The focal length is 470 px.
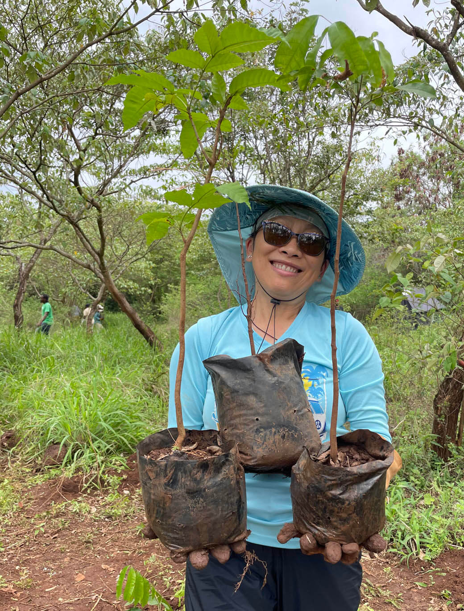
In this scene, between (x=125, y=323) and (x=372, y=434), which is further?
(x=125, y=323)

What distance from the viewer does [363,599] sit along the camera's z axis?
2.52 meters

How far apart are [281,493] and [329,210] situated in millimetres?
837

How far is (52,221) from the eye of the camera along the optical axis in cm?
879

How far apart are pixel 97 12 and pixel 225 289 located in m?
7.09

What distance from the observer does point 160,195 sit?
788 cm

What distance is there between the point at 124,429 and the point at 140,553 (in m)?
1.45

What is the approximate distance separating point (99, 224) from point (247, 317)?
17.2ft

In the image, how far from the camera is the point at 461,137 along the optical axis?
7828mm

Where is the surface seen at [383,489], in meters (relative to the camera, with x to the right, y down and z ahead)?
(0.32, 0.40, 1.01)

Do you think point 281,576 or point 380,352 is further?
point 380,352

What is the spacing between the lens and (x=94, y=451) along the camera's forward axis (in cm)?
410

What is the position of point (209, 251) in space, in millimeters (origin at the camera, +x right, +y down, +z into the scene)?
(-478, -1145, 10016)

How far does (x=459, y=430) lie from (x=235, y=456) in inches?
130

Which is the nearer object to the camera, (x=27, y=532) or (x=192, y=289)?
(x=27, y=532)

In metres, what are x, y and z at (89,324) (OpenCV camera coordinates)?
(-2.76, 0.36, 9.16)

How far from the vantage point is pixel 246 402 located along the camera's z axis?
3.54 feet

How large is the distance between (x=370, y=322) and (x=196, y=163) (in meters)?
6.18

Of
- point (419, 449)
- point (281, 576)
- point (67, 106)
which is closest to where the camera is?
point (281, 576)

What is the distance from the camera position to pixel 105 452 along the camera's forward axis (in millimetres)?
4133

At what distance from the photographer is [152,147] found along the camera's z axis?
6.68 metres

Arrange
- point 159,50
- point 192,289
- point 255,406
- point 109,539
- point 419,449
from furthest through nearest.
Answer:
1. point 192,289
2. point 159,50
3. point 419,449
4. point 109,539
5. point 255,406

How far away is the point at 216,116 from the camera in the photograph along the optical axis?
25.2 feet
